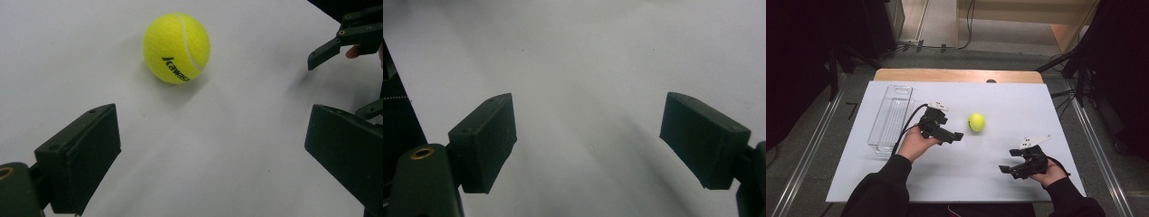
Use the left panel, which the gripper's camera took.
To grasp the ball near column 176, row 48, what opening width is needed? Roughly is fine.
Approximately 6 centimeters.

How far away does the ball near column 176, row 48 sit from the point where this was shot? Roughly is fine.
Depth: 16 centimeters.

